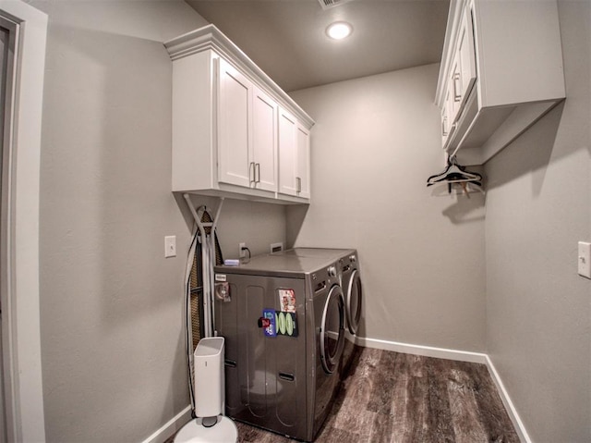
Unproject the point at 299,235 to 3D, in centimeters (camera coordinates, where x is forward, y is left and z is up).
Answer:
(300, -5, -15)

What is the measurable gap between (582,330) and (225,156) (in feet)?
5.62

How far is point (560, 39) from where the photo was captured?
3.49 ft

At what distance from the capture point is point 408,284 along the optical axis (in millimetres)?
2559

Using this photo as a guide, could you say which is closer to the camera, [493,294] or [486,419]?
[486,419]

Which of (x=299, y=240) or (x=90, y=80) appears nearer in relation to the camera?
(x=90, y=80)

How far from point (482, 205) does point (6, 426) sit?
3.08m

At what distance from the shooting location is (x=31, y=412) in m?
1.01

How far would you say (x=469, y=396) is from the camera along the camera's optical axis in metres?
1.89

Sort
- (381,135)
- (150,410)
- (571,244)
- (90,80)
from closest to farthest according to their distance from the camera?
(571,244) < (90,80) < (150,410) < (381,135)

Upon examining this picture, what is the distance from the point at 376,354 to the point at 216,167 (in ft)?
7.21

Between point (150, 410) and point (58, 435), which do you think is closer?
point (58, 435)

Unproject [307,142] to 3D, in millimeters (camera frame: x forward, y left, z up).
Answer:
(2793, -118, 804)

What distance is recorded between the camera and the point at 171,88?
162 centimetres

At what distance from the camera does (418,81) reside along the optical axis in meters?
2.53

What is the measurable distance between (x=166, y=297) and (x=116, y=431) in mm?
634

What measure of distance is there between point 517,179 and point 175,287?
209cm

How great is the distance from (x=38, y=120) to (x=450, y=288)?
9.52 ft

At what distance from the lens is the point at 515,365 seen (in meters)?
1.61

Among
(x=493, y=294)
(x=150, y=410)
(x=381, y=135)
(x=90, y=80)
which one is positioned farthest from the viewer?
(x=381, y=135)

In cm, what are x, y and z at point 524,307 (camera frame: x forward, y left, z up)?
(148, -124, -46)

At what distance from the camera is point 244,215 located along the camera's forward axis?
2320mm

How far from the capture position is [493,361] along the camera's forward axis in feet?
6.88
